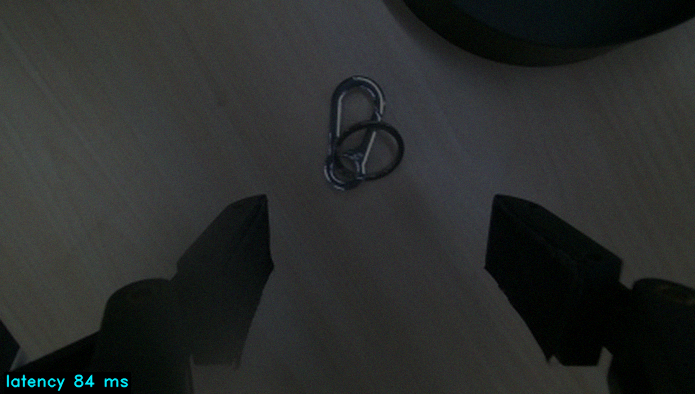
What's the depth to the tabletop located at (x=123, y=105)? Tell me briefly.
The depth is 15.9 centimetres.
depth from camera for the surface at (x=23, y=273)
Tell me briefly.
Close to 16.7 centimetres.
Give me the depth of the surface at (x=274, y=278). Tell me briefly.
16.6 centimetres, roughly.
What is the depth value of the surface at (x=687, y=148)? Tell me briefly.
Around 15.5 centimetres.
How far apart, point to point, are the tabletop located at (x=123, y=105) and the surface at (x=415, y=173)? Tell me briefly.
13.4 centimetres
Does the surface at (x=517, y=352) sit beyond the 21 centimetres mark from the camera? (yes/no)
no
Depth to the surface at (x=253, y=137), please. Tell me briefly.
15.9 centimetres, roughly.
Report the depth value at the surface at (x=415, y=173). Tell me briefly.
15.9 centimetres.
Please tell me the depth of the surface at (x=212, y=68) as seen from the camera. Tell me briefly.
Estimated at 15.7 centimetres.
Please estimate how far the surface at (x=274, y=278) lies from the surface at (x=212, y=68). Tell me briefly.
About 9.8 centimetres.
